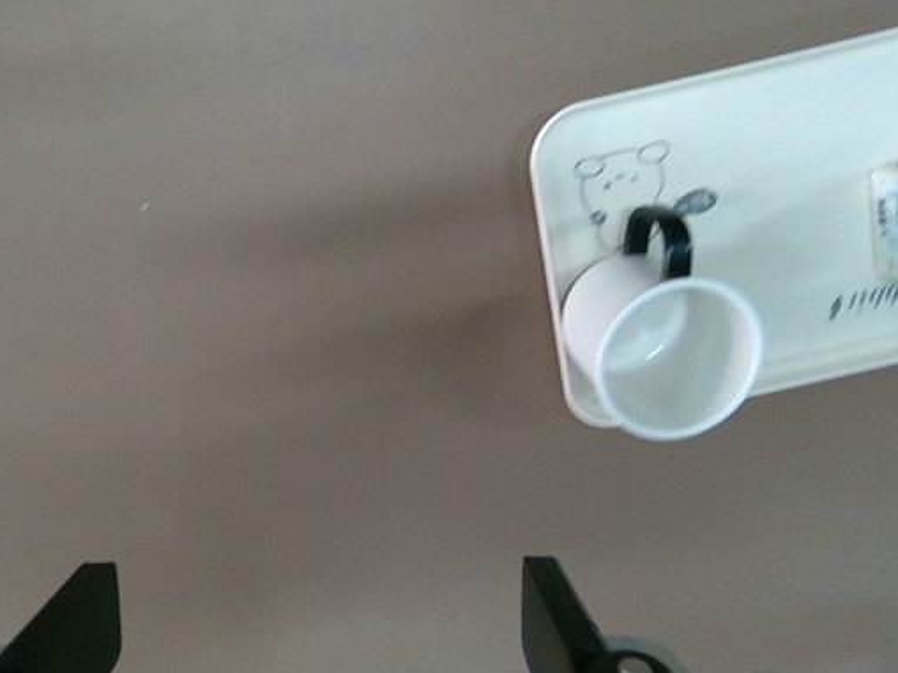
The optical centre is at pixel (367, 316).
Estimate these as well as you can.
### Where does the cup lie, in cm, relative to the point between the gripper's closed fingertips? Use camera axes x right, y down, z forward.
[21.4, -4.3, 30.0]

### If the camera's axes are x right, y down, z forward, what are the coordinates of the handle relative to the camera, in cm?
[16.6, -4.5, 37.1]

